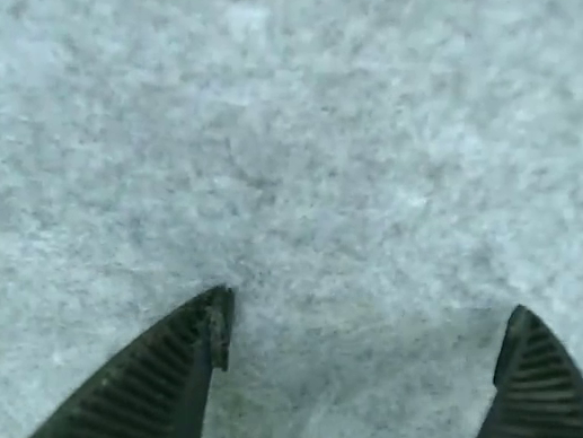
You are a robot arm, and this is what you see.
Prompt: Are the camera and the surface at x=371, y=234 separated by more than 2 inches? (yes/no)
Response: yes

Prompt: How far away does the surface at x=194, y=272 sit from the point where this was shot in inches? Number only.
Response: 4.5

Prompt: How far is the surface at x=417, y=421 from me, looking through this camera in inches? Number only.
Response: 5.4

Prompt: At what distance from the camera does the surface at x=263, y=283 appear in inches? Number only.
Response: 4.5

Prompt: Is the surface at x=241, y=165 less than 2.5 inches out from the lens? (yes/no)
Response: no

